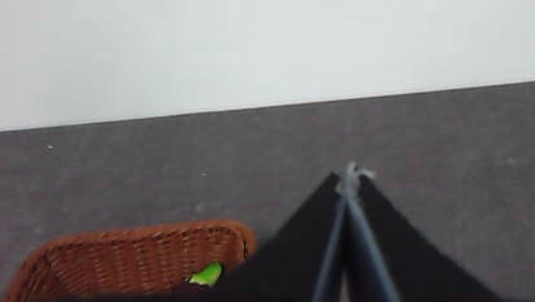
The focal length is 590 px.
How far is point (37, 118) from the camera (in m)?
0.783
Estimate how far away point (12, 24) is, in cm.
71.9
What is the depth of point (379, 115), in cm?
77.9
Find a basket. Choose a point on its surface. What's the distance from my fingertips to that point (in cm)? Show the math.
Where the fingertips would meet: at (353, 185), depth ≈ 13.4 cm
Basket: at (123, 263), depth ≈ 52.1 cm
Forward = object depth − fingertip depth = 52.1 − 13.4 = 38.7 cm
Right of the fingertips ≈ -20.3 cm
Down from the fingertips ≈ 14.3 cm
Distance = √(forward² + right² + down²) = √(38.7² + (-20.3)² + 14.3²) = 46.0 cm
